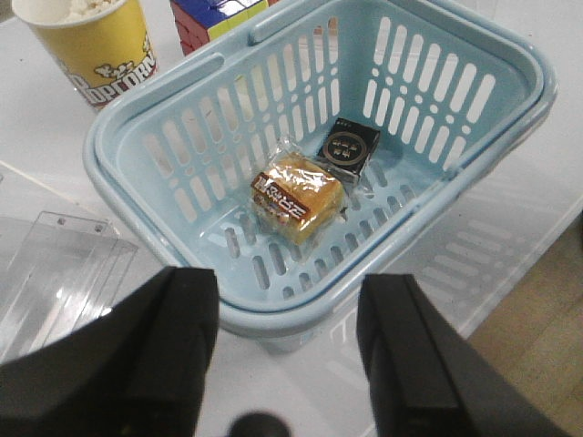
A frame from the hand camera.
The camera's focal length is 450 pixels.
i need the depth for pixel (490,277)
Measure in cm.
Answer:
44.4 cm.
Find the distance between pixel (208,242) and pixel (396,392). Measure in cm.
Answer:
41.2 cm.
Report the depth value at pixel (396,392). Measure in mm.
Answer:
75 mm.
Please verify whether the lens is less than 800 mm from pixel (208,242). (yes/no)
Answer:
Yes.
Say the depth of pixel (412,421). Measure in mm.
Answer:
70 mm.
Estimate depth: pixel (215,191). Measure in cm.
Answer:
46.3 cm.
